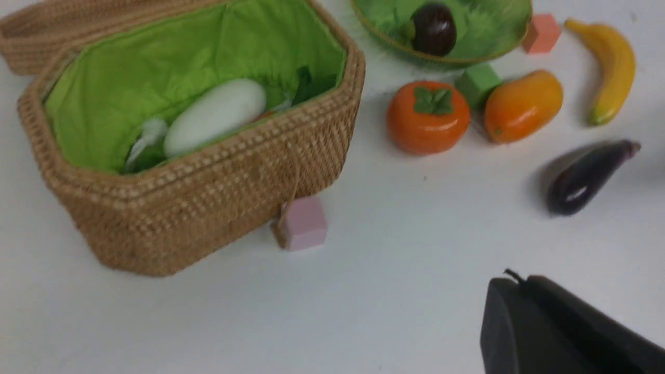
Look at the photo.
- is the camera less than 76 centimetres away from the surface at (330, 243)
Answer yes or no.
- yes
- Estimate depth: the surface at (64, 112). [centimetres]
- ~36.2 centimetres
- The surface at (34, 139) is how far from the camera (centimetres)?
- ~33.5 centimetres
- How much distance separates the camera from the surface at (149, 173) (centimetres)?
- ~32.6 centimetres
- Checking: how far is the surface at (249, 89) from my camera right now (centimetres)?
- ~46.4 centimetres
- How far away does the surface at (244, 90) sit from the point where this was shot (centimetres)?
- ~46.1 centimetres
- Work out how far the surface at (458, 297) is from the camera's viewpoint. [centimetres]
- ~44.1 centimetres
